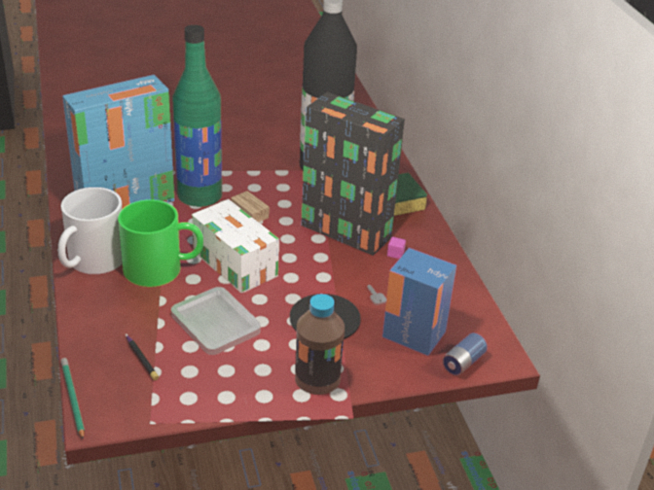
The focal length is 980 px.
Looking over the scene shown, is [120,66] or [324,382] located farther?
[120,66]

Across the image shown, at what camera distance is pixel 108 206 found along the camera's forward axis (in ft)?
4.90

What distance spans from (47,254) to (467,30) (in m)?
1.32

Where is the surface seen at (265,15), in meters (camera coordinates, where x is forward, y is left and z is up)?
(2.245, 0.142, 0.529)

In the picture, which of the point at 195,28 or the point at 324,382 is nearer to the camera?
the point at 324,382

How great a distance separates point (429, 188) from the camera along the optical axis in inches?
89.57

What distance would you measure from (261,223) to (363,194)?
20.0 cm

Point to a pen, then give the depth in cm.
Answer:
(73,397), 125.5 cm

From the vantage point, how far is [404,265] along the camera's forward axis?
52.10 inches

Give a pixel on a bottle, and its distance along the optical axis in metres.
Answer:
(197,127), 1.531 metres

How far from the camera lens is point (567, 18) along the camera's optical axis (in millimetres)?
1561

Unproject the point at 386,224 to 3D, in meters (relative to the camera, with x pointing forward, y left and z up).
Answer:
(1.537, -0.094, 0.033)

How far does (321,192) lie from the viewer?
1530 millimetres

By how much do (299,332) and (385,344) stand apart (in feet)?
0.58

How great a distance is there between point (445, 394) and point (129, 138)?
62.5cm

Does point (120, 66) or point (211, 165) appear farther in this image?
point (120, 66)

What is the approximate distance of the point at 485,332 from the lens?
1409 mm

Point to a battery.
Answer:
[464,354]

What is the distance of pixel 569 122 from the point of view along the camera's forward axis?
1595 millimetres

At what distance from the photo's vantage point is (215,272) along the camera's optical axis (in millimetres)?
1485

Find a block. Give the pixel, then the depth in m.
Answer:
(251, 206), 1.592 m
